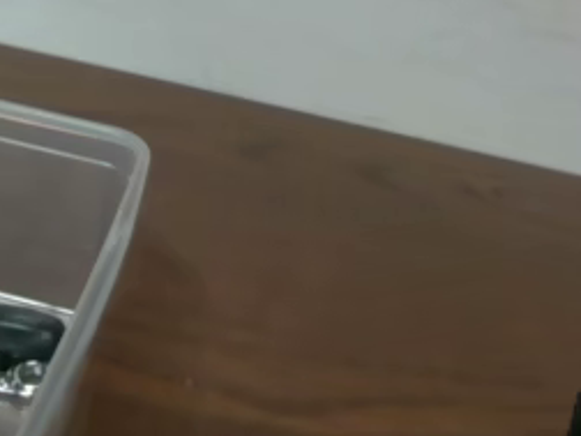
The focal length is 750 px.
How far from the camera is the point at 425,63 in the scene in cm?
60.2

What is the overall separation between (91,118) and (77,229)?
8.37 inches

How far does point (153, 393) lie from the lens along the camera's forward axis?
1.087 ft

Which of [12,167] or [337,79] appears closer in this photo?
[12,167]

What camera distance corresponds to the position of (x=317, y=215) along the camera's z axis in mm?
493

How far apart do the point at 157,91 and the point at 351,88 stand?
0.516ft

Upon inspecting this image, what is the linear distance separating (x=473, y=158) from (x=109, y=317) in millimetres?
369

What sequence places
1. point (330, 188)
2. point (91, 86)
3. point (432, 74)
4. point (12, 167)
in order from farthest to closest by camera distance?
point (432, 74)
point (91, 86)
point (330, 188)
point (12, 167)

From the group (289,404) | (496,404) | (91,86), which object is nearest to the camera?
(289,404)

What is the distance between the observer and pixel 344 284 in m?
0.44

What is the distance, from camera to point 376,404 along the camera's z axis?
0.36 m

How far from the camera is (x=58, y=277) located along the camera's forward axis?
34.9cm

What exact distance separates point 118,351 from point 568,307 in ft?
0.91

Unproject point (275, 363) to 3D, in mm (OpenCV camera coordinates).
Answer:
(-8, 70, 368)

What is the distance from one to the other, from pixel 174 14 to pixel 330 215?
0.21m

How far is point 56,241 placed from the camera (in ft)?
1.11

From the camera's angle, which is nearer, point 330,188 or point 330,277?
point 330,277

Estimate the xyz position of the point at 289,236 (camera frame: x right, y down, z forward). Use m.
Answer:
(-0.002, 0.011, 0.463)

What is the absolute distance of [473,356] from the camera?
41.2cm

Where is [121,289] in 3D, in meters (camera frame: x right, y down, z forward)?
(-0.088, 0.037, 0.381)

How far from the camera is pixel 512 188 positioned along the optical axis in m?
0.60

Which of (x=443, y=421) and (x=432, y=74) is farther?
(x=432, y=74)

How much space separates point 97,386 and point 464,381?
184 millimetres
